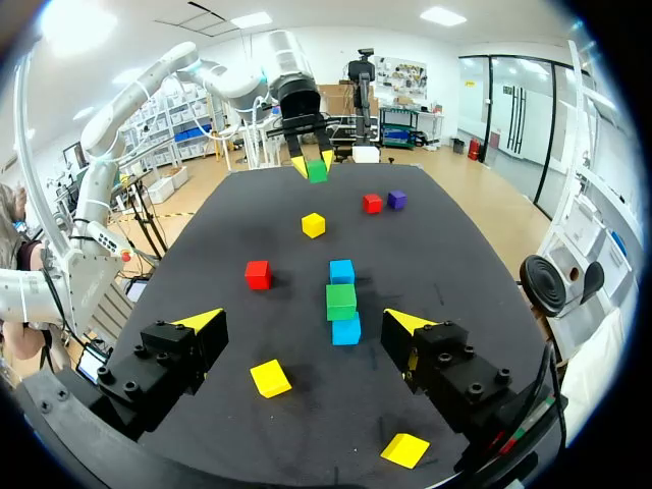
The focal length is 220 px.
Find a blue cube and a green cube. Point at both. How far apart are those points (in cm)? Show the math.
Blue cube: at (347, 331), depth ≈ 21.5 cm
Green cube: at (340, 295), depth ≈ 21.8 cm
Offset in the image plane ≈ 4.2 cm
Depth offset = 21.8 − 21.5 = 0.3 cm
Straight-line distance = √(offset in the image plane² + depth offset²) = √(4.2² + 0.3²) = 4.2 cm
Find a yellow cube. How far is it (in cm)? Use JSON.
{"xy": [270, 379], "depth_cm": 17.2}
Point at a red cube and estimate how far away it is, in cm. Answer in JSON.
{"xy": [259, 272], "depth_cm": 29.0}
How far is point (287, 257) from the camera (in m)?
0.357
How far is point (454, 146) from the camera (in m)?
3.584
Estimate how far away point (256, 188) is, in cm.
58.0
